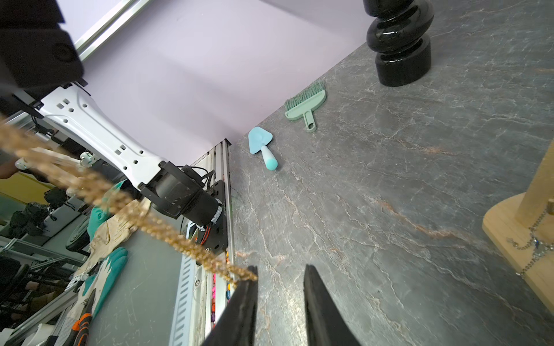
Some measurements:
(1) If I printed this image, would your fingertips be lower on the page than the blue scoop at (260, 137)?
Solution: Yes
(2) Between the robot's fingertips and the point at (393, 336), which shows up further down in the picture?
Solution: The point at (393, 336)
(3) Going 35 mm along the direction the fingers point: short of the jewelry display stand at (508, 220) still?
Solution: Yes
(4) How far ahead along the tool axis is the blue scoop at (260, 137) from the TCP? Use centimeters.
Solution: ~44.0 cm
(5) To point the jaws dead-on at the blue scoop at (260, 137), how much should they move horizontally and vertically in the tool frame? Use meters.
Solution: 0.052 m left; 0.077 m down
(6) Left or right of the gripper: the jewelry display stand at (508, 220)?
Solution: Right
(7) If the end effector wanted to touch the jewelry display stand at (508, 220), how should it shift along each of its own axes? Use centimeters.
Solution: 21.0 cm right; 3.2 cm down; 7.8 cm forward
